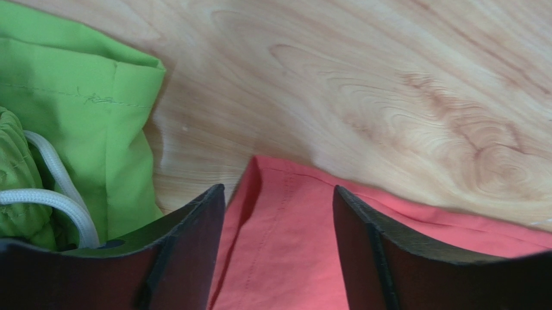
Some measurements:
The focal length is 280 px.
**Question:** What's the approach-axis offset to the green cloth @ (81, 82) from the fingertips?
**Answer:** 1.3 cm.

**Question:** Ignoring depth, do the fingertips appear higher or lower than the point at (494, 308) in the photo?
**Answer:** The fingertips are higher in the photo.

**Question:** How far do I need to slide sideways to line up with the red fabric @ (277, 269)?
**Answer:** My estimate is 0.1 cm left.

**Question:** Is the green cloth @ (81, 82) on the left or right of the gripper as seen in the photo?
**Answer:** left

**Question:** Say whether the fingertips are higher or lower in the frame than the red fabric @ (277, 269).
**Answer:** The fingertips are higher in the frame.

